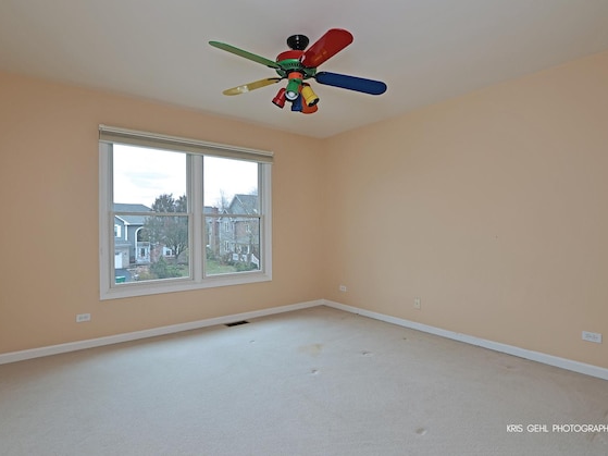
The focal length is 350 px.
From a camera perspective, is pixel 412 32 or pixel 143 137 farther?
pixel 143 137

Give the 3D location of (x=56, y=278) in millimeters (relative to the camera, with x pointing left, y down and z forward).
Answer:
(2376, 479, 3361)

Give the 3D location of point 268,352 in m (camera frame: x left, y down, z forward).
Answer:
(0.35, 1.20, 3.38)

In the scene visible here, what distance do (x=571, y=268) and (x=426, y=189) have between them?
5.16 ft

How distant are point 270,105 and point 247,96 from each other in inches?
13.0

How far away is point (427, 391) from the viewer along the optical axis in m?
2.57

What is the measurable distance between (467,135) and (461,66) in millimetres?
825

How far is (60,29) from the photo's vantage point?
8.04ft

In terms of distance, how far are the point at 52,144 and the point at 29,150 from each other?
191 millimetres

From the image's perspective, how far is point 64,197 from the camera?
3402 millimetres

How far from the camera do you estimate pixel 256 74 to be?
314cm

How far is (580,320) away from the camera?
289 cm

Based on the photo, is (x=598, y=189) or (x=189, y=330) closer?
(x=598, y=189)

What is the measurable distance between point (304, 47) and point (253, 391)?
101 inches

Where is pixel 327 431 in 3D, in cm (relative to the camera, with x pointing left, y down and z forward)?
(-14, 122, 209)

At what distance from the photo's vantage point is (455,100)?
3690mm

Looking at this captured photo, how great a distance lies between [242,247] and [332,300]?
1612 mm

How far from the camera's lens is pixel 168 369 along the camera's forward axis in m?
2.98

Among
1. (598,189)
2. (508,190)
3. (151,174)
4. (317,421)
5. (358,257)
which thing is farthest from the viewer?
(358,257)

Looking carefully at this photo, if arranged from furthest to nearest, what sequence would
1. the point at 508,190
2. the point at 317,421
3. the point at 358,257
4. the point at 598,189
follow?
the point at 358,257 > the point at 508,190 > the point at 598,189 > the point at 317,421

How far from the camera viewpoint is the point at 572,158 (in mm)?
2911

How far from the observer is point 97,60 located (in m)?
2.89

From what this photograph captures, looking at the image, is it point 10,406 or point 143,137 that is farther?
point 143,137
